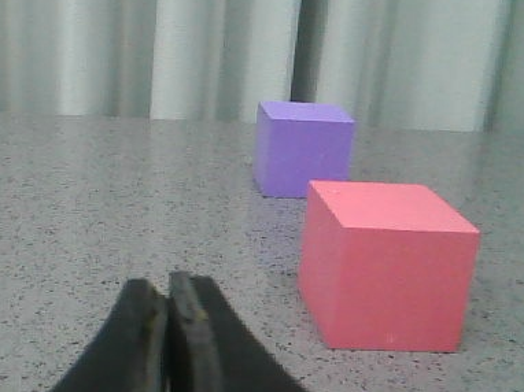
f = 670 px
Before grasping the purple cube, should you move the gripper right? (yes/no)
yes
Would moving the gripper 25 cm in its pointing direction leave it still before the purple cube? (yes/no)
yes
